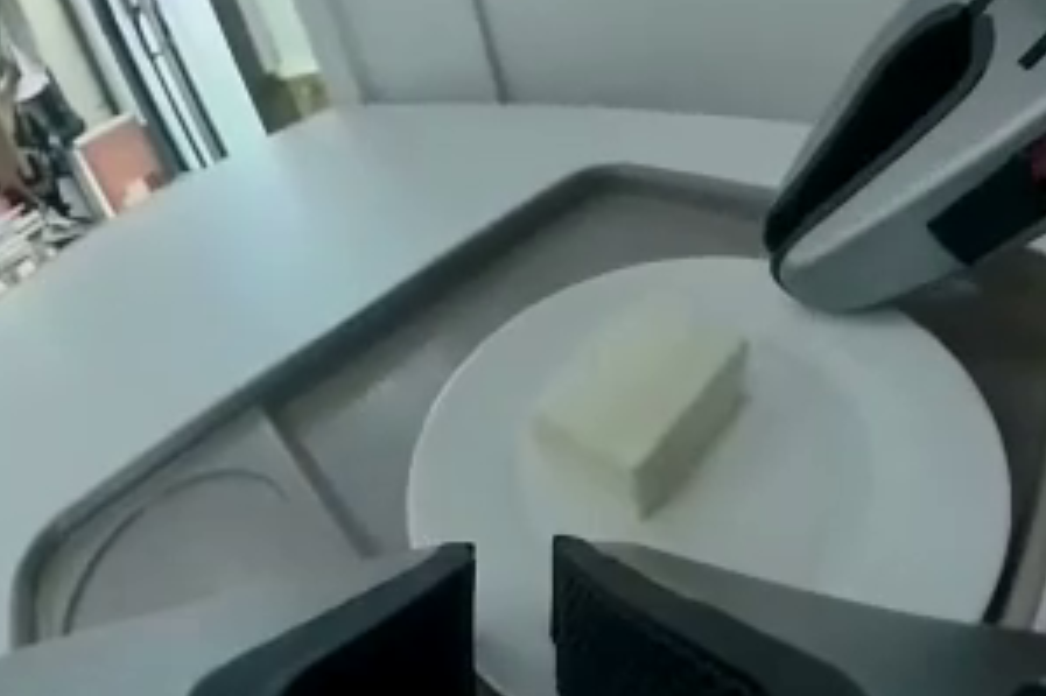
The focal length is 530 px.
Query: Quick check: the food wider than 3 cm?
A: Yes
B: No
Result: A
